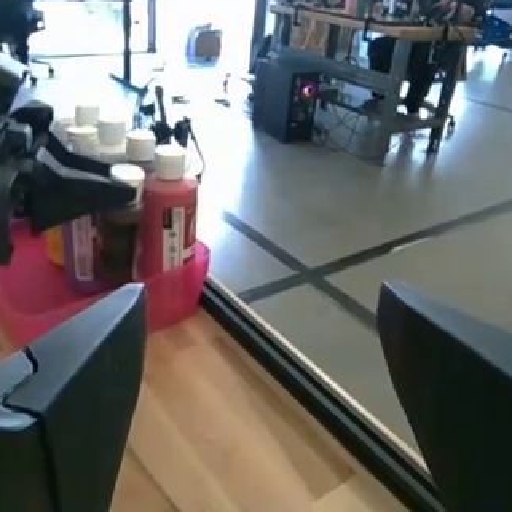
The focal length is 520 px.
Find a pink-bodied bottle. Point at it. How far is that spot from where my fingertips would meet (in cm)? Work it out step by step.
Where the fingertips would meet: pixel (275, 308), depth ≈ 10.9 cm
Pink-bodied bottle: pixel (169, 187), depth ≈ 44.2 cm
Forward = object depth − fingertip depth = 44.2 − 10.9 = 33.3 cm
Right of the fingertips ≈ -5.8 cm
Down from the fingertips ≈ -4.6 cm
Total distance = √(forward² + right² + down²) = √(33.3² + (-5.8)² + (-4.6)²) = 34.1 cm
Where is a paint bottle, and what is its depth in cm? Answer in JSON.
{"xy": [120, 222], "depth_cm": 49.1}
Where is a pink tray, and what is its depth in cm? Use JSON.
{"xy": [27, 295], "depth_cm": 51.9}
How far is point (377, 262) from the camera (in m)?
2.241
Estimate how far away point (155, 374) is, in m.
0.434
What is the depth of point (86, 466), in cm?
7.2
